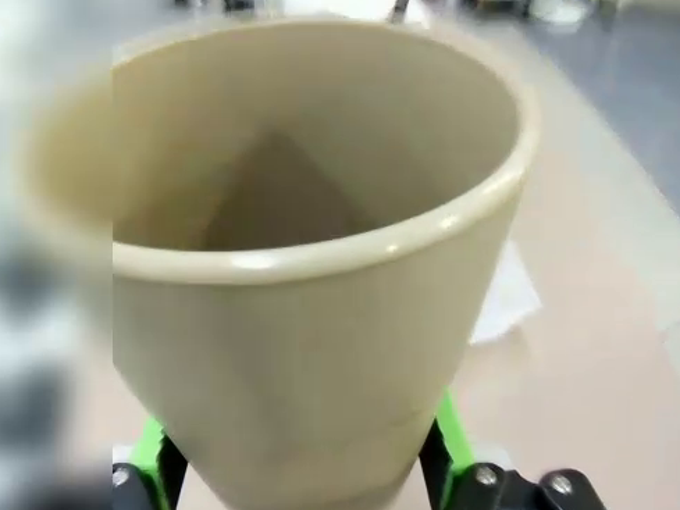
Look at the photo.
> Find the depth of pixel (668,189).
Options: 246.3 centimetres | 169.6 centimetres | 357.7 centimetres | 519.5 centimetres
169.6 centimetres
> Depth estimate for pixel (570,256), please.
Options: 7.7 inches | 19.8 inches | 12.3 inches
19.8 inches
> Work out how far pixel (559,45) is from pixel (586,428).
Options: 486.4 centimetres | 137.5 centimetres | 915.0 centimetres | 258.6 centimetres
258.6 centimetres
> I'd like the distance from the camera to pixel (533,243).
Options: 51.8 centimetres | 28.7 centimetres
51.8 centimetres
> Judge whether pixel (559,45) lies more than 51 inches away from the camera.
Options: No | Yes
Yes
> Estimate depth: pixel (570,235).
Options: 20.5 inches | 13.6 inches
20.5 inches
